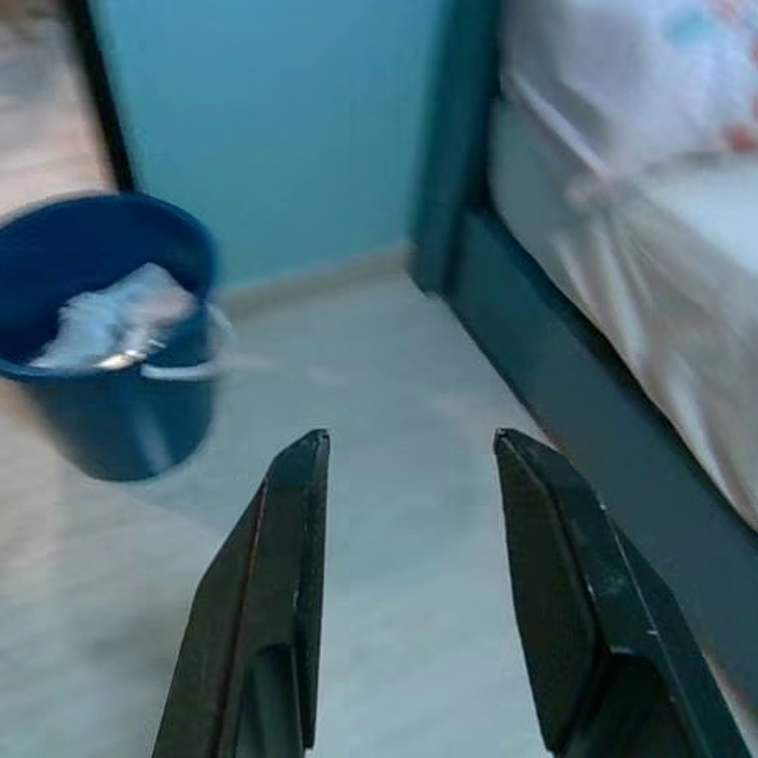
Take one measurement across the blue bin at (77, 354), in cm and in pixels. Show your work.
Real size ≈ 35.0 cm
Endpoints: (75, 463), (81, 198)
Size in pixels = sqrt((81 - 75)^2 + (463 - 198)^2) = 265 px
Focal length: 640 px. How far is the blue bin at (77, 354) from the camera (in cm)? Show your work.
Depth = focal length * real size / size in pixels = 640 * 35.0 / 265 = 84.5 cm
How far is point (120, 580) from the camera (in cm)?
81.2
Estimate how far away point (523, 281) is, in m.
0.848
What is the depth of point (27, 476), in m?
0.878
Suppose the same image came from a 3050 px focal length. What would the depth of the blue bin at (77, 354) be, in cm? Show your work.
Depth = focal length * real size / size in pixels = 3050 * 35.0 / 265 = 402.8 cm
